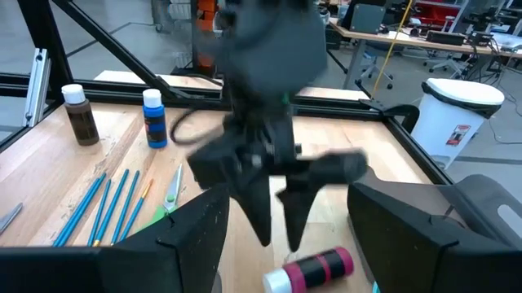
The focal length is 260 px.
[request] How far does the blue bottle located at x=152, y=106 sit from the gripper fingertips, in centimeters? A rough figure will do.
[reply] 37 cm.
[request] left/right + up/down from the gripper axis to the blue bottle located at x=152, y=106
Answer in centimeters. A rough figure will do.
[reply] Left 19 cm and down 3 cm.
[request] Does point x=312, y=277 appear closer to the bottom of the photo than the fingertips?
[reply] Yes.
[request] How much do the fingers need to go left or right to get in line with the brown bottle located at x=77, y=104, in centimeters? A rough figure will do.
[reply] Left 30 cm.
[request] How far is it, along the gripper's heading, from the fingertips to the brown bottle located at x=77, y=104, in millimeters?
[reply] 305 mm.
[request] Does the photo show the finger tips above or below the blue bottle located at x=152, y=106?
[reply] Below.
